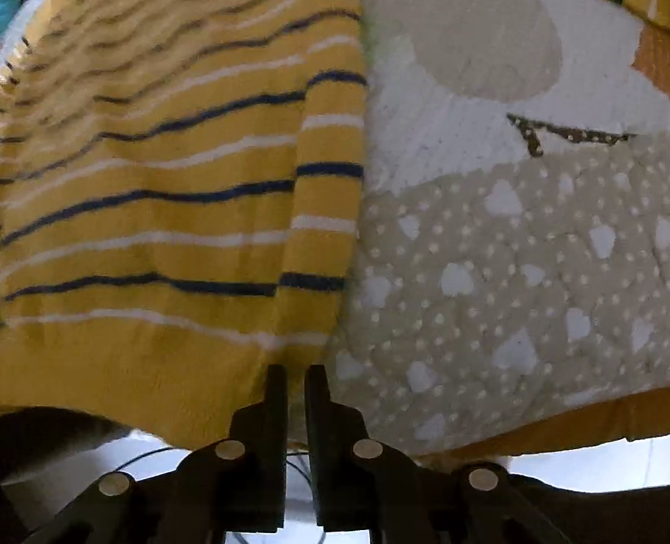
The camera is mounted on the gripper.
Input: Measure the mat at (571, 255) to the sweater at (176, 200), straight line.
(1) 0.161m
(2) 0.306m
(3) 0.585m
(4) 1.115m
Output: 1
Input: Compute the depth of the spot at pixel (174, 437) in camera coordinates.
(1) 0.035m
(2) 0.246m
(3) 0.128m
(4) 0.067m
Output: 3
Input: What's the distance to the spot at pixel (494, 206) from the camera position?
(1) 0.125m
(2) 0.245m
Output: 1
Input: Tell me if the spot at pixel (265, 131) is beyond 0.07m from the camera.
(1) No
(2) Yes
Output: 2
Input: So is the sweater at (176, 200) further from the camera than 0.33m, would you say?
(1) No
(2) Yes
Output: 1
